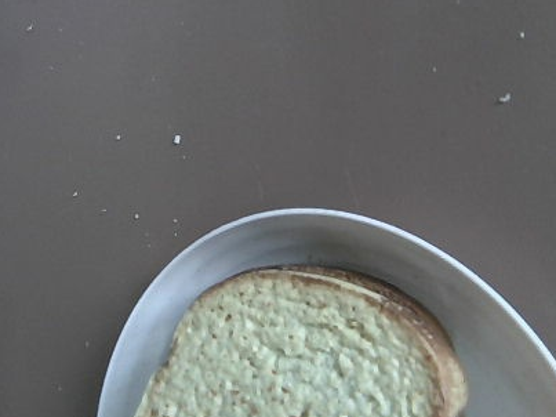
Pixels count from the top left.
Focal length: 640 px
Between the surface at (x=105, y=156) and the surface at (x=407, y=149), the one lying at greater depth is the surface at (x=105, y=156).
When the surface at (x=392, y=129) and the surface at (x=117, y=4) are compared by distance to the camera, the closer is the surface at (x=392, y=129).
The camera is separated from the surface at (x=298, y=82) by 27.6 cm.
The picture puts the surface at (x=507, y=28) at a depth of 23.2 cm.
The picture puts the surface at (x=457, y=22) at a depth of 24.1 cm.
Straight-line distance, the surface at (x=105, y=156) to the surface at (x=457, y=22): 18.9 cm.
